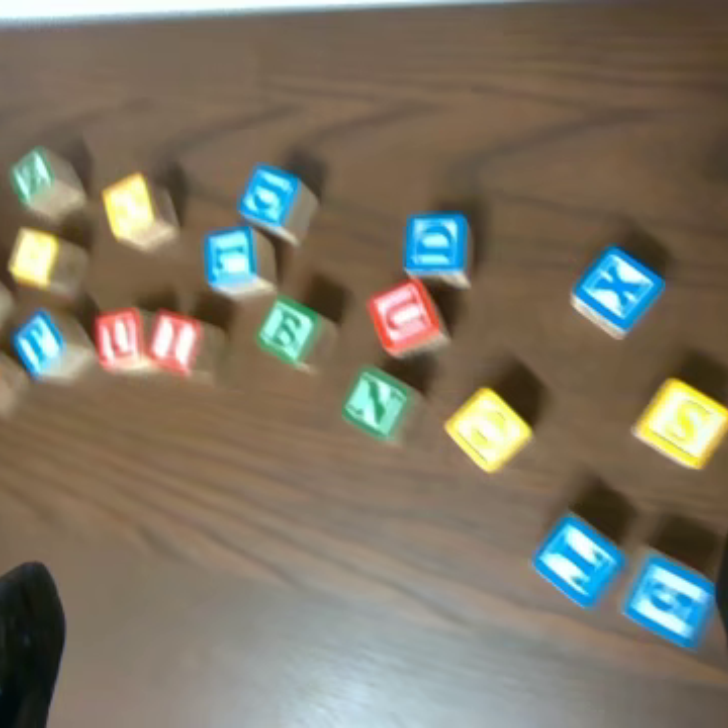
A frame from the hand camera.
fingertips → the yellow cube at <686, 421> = 24.4 cm
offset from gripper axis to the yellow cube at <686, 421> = 14.2 cm right, 7.5 cm down
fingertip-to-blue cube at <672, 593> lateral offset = 13.2 cm right
